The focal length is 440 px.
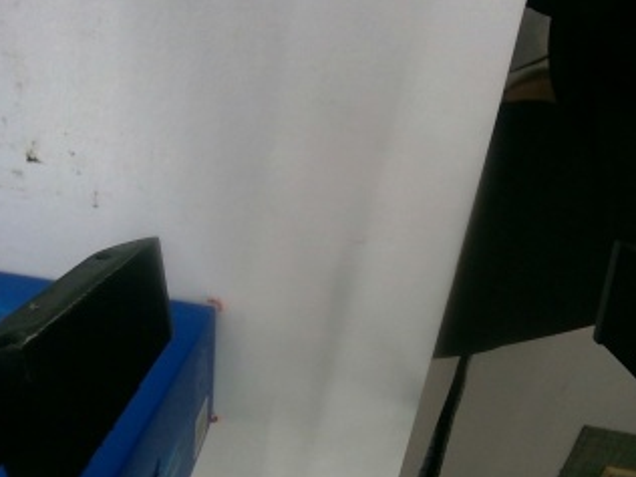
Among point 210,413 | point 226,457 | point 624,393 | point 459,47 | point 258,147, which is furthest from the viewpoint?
point 624,393

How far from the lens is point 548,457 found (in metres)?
1.132

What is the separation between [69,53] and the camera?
0.781 feet

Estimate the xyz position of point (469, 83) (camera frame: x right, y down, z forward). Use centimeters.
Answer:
(8.1, -8.3, 22.8)

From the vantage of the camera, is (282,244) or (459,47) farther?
(282,244)

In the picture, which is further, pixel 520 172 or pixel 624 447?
pixel 624 447

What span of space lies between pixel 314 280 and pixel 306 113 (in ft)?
0.332

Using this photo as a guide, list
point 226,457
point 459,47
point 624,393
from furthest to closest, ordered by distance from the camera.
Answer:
1. point 624,393
2. point 226,457
3. point 459,47

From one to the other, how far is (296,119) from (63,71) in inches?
5.07

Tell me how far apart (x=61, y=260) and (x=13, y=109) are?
9.2 cm

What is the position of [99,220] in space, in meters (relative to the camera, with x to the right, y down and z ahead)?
(-0.132, -0.011, 0.271)

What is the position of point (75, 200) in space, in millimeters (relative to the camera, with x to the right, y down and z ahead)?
(-145, -23, 267)

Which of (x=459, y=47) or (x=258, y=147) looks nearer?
(x=459, y=47)

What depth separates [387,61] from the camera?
8.97 inches

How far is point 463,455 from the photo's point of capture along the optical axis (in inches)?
44.79

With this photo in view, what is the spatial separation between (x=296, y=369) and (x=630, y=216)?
0.284 m

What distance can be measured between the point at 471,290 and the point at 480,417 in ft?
2.904

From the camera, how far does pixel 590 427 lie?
42.91 inches

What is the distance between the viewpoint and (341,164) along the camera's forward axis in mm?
248

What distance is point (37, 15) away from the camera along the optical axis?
23.3 centimetres

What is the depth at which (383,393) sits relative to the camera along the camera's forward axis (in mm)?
301

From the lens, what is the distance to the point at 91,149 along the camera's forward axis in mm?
256

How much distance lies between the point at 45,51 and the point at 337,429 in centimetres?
29.7
